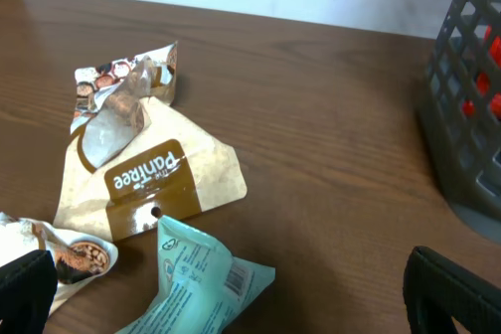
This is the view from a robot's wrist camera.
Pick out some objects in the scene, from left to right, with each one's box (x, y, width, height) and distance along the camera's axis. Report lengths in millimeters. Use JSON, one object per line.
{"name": "beige snack wrapper", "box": [54, 44, 193, 198], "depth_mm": 263}
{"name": "teal plastic wrapper", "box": [118, 216, 157, 118], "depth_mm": 177}

